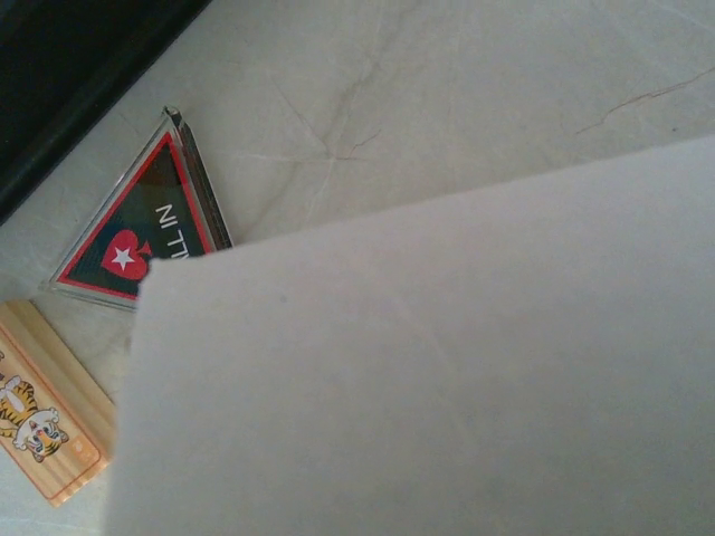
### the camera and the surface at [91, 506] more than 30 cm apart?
no

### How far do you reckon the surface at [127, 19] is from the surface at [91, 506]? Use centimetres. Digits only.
15.5

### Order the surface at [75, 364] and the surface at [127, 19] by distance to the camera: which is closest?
surface at [127, 19]

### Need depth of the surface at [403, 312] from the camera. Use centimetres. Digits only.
11.7

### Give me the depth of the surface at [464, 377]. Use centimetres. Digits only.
11.0

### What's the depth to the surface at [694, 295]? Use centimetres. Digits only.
11.2

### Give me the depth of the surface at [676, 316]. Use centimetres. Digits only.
11.2

